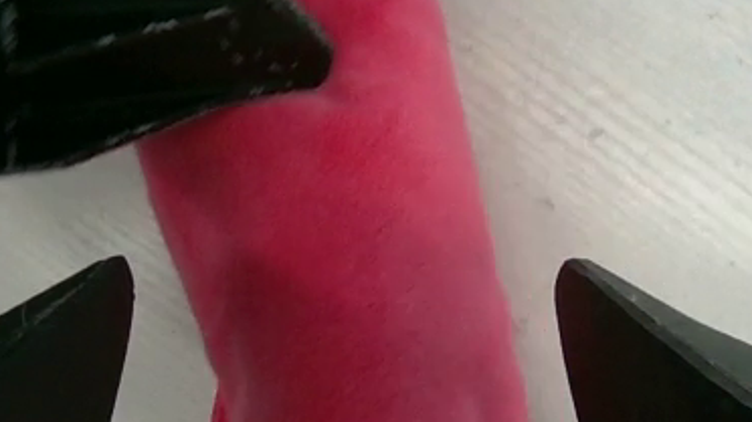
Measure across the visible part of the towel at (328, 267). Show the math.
True size ≈ 7.1 cm
Endpoints: (191, 299), (488, 230)
Size in pixels = √((488 − 191)² + (299 − 230)²) = 305 px
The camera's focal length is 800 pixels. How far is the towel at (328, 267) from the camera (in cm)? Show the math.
Distance = focal length × true size ÷ size in pixels = 800 × 7.1 ÷ 305 = 18.6 cm
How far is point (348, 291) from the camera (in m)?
0.170
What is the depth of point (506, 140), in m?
0.231
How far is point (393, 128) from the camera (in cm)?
18.1
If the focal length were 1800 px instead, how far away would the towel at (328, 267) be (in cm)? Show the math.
Distance = focal length × true size ÷ size in pixels = 1800 × 7.1 ÷ 305 = 41.9 cm
